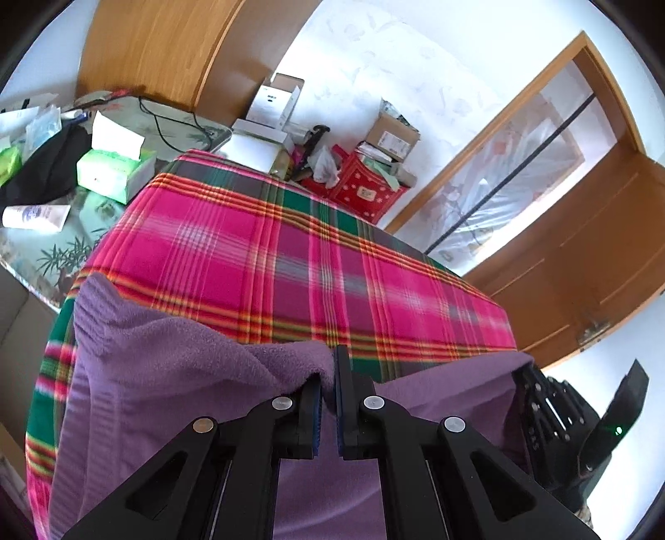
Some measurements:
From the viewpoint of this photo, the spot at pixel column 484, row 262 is 168.0 cm away.
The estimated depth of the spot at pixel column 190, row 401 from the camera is 11.2 cm.
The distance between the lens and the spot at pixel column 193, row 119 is 50.1 cm.
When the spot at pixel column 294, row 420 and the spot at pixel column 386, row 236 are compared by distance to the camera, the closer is the spot at pixel column 294, row 420.
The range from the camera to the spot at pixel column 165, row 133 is 41.9 cm.
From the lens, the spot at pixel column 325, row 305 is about 24.7 cm away.
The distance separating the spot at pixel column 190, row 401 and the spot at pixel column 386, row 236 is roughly 34.0 cm.
